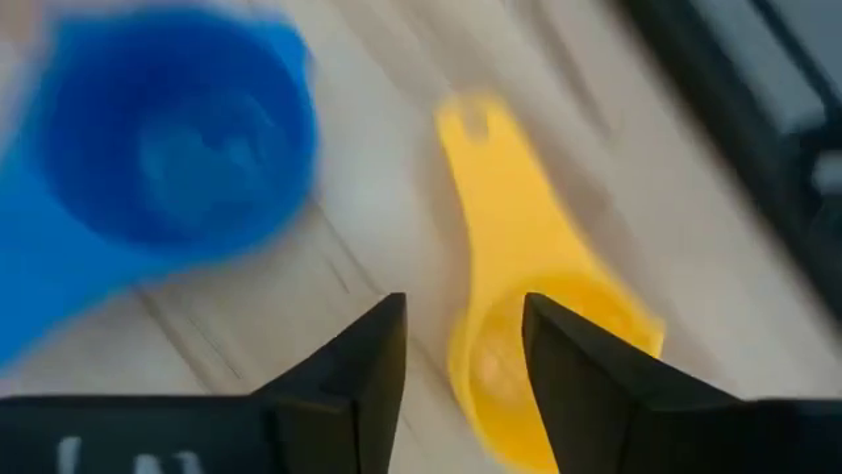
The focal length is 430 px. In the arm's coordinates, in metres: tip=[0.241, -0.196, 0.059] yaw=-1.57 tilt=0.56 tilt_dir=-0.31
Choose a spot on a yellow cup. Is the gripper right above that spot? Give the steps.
Yellow cup: pixel (497, 362)
Spot straight below the gripper: (418, 313)
Offset right in the picture ~ 0.029 m
Offset up in the picture ~ -0.018 m
Picture right, in the arm's axes = (cos(yaw), sin(yaw)) = (cos(-1.57), sin(-1.57)) = (0.001, -1.000)
Picture up, in the arm's axes = (-sin(yaw), cos(yaw)) = (1.000, 0.001)
Move = offset right * picture right + offset up * picture up = 0.029 * (0.001, -1.000) + (-0.018) * (1.000, 0.001) = (-0.018, -0.029) m
New position = tip + move = (0.241, -0.196) + (-0.018, -0.029) = (0.223, -0.225) m
Distance to move = sqrt((-0.018)**2 + (-0.029)**2) = 0.034 m
Lined up (within 0.02 m)? 0.034 >= 0.02, so no
